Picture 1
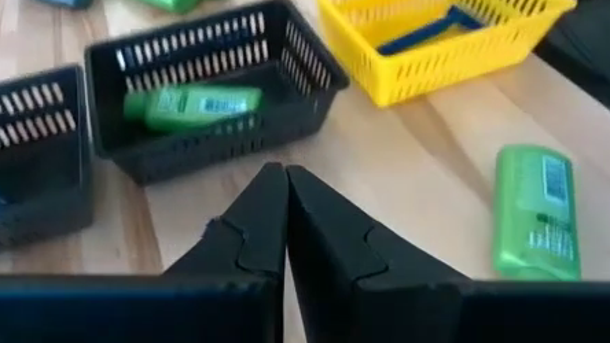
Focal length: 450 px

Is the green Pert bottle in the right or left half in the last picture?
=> right
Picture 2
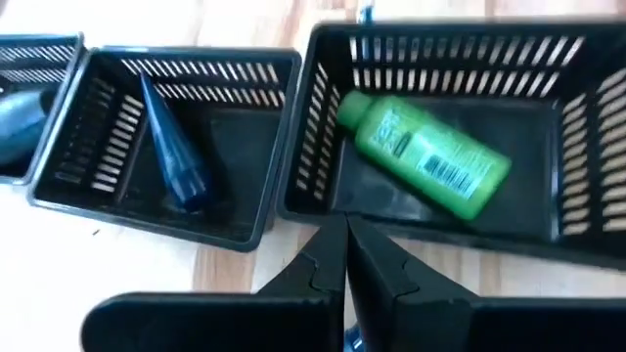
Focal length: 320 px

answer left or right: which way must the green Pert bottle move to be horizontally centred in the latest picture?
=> left
